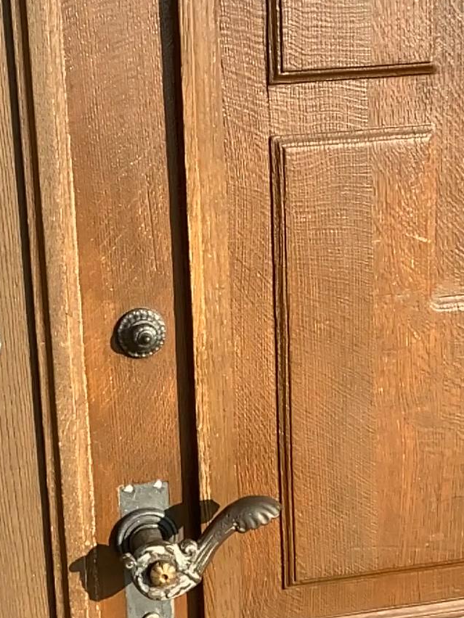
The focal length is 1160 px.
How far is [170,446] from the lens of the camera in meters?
1.42

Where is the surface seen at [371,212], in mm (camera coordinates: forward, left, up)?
(1424, -170, 118)

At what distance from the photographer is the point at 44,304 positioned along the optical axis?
1334 mm

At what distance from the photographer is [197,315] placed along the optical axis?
1394mm

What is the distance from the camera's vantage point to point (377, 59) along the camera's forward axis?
4.54ft

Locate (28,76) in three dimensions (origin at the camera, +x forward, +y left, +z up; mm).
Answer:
(1264, 223, 256)

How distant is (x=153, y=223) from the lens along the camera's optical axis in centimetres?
135

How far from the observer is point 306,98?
138cm

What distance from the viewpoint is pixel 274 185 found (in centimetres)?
139

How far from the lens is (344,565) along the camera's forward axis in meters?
1.52

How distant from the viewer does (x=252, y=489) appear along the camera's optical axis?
148 cm
